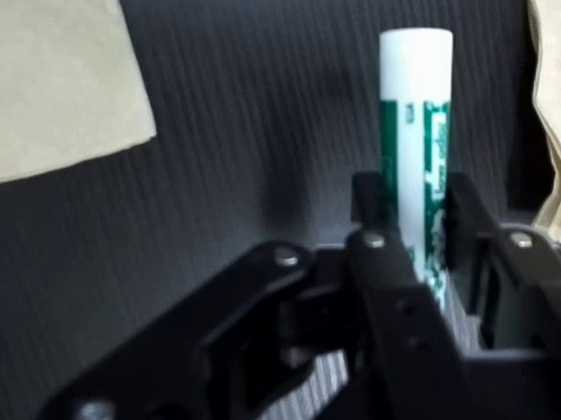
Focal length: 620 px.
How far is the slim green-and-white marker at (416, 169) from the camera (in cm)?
16.0
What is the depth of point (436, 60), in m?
0.150
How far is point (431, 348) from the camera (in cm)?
8.8
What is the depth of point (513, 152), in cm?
22.9
